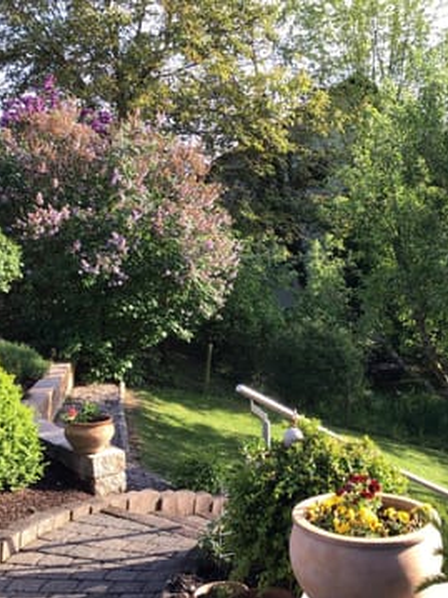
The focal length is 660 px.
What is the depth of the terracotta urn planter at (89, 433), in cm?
492.6
